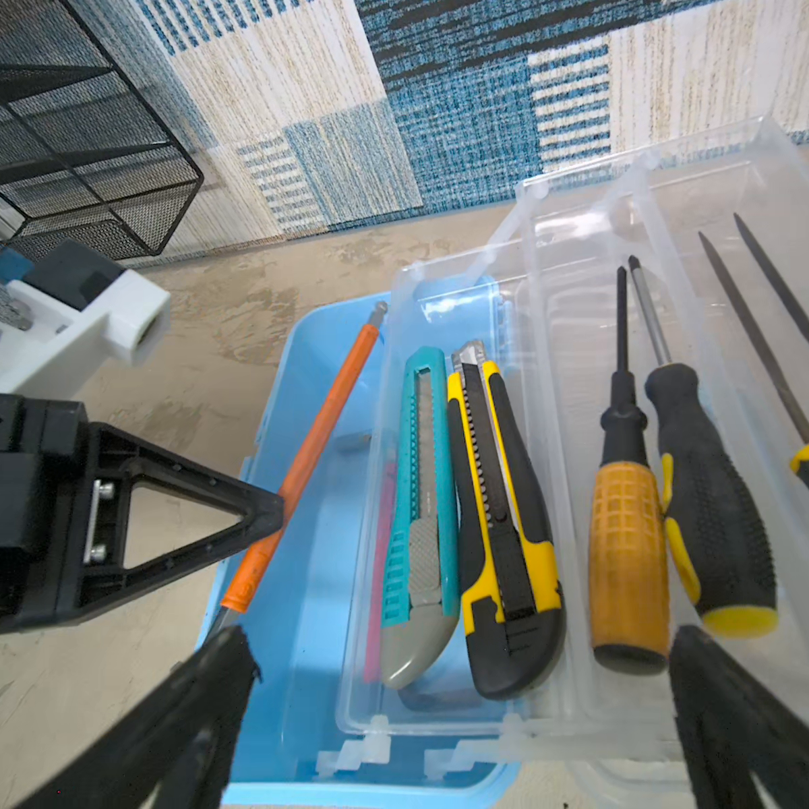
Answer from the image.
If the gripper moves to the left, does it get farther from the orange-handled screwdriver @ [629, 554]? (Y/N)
Y.
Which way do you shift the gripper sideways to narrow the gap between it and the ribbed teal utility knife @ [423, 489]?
Left.
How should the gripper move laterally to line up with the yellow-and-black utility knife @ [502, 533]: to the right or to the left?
Right.
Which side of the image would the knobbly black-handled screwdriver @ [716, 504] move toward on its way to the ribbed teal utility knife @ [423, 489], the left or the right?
Left.
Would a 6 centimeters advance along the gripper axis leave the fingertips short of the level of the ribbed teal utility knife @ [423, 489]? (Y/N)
Y.
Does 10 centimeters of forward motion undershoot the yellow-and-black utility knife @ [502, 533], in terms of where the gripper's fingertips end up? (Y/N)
N.
